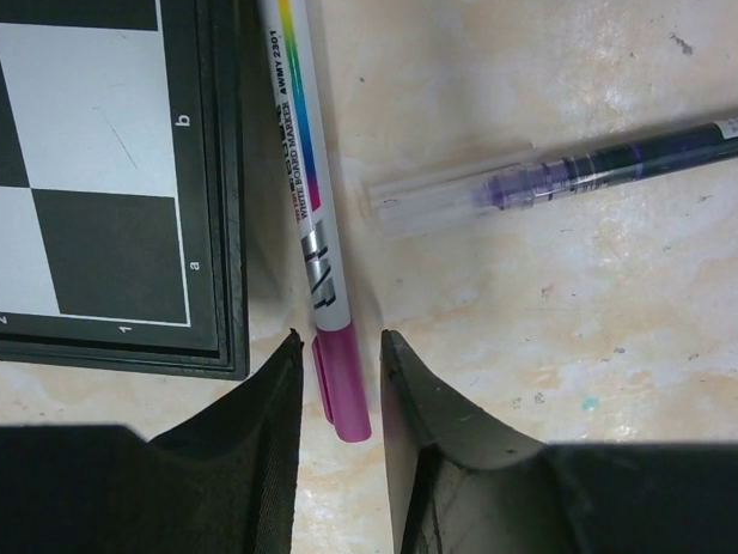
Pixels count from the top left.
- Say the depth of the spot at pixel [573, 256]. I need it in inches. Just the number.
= 5.7
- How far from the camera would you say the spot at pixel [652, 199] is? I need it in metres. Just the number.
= 0.138
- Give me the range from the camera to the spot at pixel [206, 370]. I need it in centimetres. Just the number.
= 14.0
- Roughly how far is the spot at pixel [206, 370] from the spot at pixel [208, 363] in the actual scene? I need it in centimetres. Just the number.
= 0.3
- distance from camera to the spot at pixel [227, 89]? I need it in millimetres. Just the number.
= 108
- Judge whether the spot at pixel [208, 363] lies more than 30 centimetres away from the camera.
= No.
